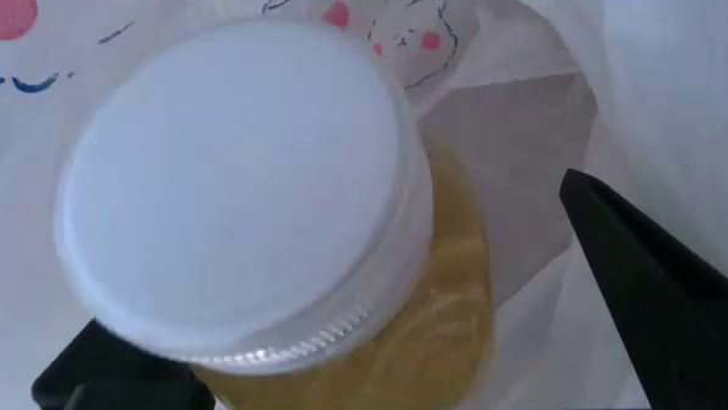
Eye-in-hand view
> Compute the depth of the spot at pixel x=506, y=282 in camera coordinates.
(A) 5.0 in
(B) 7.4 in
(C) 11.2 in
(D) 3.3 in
(B)
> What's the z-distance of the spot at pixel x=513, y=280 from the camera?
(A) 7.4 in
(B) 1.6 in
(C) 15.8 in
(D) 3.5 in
(A)
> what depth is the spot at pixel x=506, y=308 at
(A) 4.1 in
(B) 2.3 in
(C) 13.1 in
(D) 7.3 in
(D)
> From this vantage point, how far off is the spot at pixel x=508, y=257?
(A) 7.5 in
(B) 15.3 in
(A)
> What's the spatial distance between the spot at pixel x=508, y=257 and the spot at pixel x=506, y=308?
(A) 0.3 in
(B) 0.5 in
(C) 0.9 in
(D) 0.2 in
(C)
